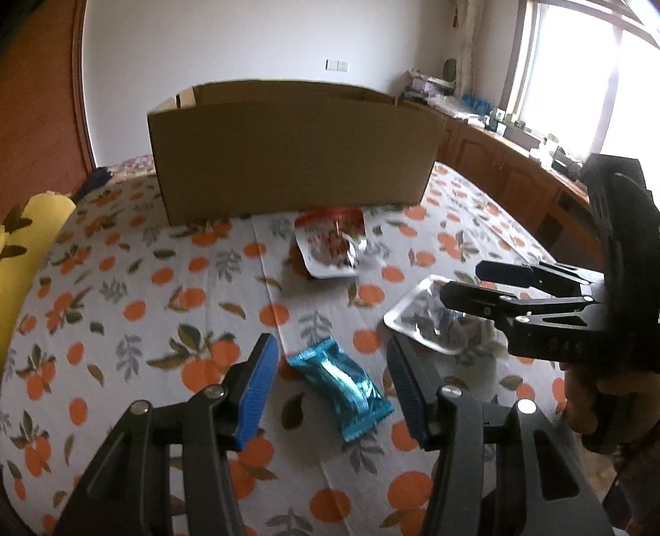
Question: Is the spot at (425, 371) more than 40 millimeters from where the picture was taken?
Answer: yes

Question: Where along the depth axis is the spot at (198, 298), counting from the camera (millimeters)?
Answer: about 184 millimeters

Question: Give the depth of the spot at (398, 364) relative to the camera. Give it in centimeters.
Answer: about 9.5 centimeters

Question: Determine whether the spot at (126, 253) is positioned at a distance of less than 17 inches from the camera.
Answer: yes

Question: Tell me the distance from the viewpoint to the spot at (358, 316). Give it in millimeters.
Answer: about 192 millimeters

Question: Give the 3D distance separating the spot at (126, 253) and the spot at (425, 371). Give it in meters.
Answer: about 0.270 meters

